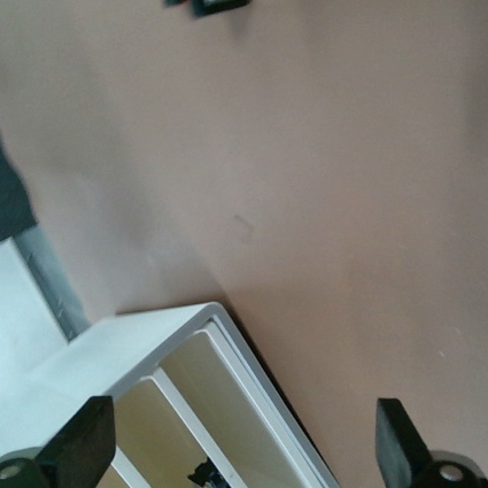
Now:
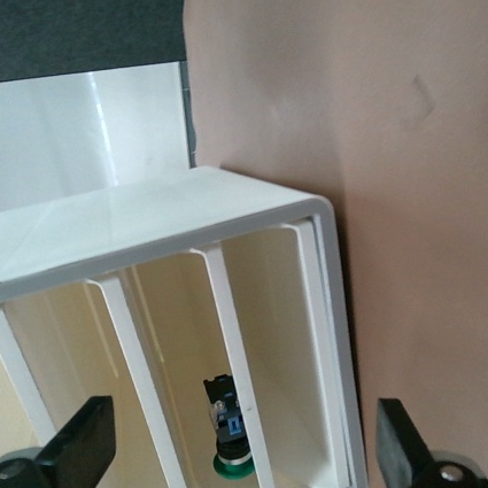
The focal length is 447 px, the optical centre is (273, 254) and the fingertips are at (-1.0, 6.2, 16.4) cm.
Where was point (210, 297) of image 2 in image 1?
[169, 410]
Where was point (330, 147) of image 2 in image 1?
[201, 267]
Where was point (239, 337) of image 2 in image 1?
[203, 427]
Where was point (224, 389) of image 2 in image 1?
[207, 472]
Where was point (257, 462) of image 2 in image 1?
out of view
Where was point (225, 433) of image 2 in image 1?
out of view
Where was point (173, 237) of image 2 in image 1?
[127, 374]
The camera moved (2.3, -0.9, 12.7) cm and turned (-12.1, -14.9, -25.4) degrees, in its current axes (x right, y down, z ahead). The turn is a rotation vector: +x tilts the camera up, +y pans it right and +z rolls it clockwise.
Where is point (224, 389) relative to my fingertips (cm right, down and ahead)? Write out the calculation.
Same point in image 1: (207, 472)
Lens distortion: small
With the camera's turn undone = (207, 472) rotated by (12.1, 14.9, 25.4) degrees = (261, 343)
Disparity in y = 343 − 389 = -46 px
Pixels from centre = 343 − 254 = 89 px
Depth = (focal length × move down − pixels from centre × move ahead) ÷ disparity = (447 × (-0.9) − 89 × 12.7) ÷ (-46) = (-402.3 − 1130.3) ÷ (-46) = -1532.6 ÷ (-46) = 33.3 cm
Right of the camera ≈ -3.7 cm
Down from the camera ≈ 10.2 cm
Offset = (right, down, depth) − fingertips = (-3.7, 10.2, 33.3) − (-1.0, 6.2, 16.4) = (-2.7, 4.0, 16.9) cm
Would the fingertips close on that exact spot? no
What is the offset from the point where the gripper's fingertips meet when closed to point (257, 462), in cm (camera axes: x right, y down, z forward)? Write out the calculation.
Same point in image 1: out of view, so can't triangulate
Estimated depth ≈ 34.5 cm
Right of the camera ≈ -1.2 cm
Down from the camera ≈ 16.2 cm
Offset = (right, down, depth) − fingertips = (-1.2, 16.2, 34.5) − (-1.0, 6.2, 16.4) = (-0.2, 10.0, 18.1) cm
Would the fingertips close on that exact spot? no
